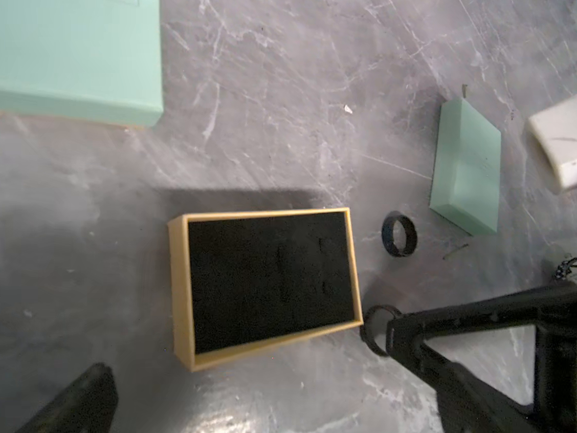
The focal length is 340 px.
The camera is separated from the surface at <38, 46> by 97 millimetres.
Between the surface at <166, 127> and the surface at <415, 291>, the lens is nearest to the surface at <166, 127>.
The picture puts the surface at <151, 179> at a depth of 137 millimetres.
